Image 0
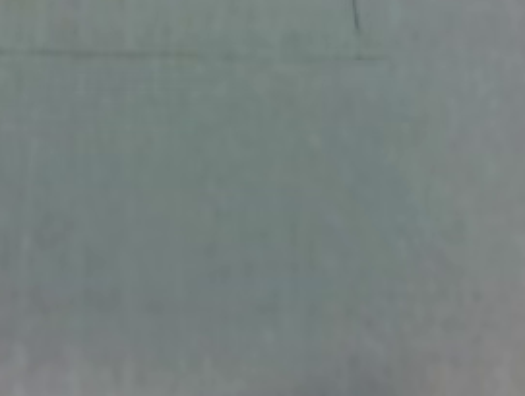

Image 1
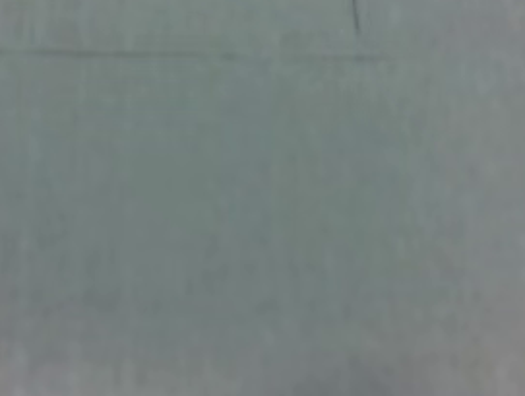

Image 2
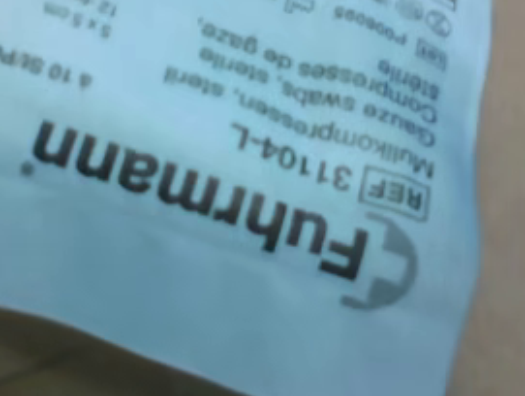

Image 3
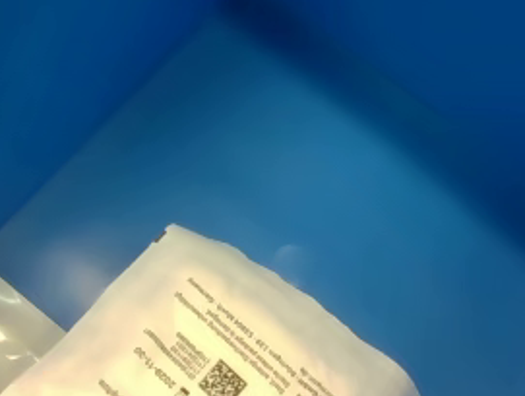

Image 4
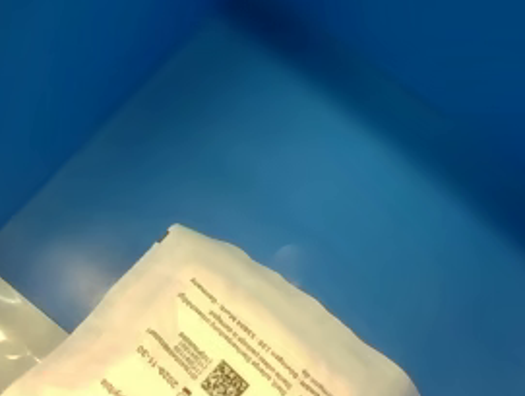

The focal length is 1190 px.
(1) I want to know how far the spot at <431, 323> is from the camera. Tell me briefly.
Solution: I'd say 32.0 centimetres.
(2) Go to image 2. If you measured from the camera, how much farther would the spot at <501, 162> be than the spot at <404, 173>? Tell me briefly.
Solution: Just about 4.0 centimetres.
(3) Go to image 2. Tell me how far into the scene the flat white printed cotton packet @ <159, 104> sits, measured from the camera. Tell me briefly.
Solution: It's roughly 12.4 centimetres from the lens.
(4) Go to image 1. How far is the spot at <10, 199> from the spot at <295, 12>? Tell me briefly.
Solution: Best guess: 5.2 centimetres.
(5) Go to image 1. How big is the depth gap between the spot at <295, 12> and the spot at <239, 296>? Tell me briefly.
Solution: Roughly 2.4 centimetres.
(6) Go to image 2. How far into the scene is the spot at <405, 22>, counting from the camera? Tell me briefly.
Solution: Around 14.0 centimetres.
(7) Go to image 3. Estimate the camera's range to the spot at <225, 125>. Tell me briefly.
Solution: About 33.5 centimetres from the camera.
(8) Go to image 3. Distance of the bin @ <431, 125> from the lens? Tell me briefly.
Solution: Approximately 33.6 centimetres.
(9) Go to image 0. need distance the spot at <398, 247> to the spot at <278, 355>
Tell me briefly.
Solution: Approximately 2.3 centimetres.
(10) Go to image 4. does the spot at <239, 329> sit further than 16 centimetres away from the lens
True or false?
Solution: True
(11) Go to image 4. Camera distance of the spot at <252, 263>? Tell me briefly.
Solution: Its depth is about 29.8 centimetres.
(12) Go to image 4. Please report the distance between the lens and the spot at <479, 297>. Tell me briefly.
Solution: Depth: 32.4 centimetres.
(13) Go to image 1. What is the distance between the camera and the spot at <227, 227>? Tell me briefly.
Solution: About 15.7 centimetres from the camera.
